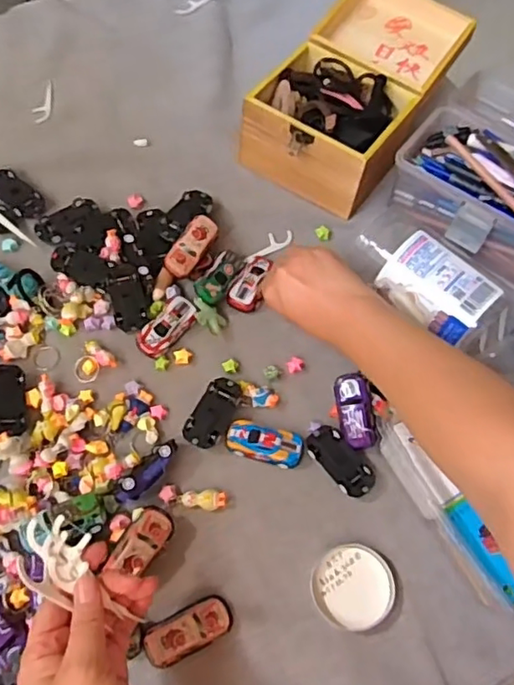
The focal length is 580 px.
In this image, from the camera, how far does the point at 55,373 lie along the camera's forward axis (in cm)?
52.6

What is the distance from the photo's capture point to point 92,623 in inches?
13.04

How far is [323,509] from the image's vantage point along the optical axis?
464mm

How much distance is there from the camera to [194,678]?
405mm

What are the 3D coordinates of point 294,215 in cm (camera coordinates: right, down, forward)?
(4.0, -13.4, 63.6)

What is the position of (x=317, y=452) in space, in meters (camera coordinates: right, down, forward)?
(0.051, 0.092, 0.481)

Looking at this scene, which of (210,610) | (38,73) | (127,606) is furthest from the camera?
(38,73)

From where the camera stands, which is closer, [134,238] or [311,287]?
[311,287]

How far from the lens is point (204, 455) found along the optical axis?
49.0 centimetres

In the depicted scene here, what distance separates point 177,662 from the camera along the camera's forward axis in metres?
0.408

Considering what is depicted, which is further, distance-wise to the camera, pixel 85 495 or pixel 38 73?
pixel 38 73

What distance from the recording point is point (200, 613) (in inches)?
16.26

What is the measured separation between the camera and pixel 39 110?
0.682 m

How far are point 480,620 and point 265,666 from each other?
176mm

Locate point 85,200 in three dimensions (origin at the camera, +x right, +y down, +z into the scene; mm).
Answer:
(-172, -141, 602)

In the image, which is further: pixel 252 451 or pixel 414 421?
pixel 252 451

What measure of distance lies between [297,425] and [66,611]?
245 millimetres

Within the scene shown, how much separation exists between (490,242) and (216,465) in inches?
13.92

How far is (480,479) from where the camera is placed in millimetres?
312

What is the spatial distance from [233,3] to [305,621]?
0.749 m

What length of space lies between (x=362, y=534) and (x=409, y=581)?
52 mm

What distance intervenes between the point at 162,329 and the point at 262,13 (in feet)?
1.626

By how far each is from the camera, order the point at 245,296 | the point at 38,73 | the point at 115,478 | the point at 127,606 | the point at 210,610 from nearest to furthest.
1. the point at 127,606
2. the point at 210,610
3. the point at 115,478
4. the point at 245,296
5. the point at 38,73
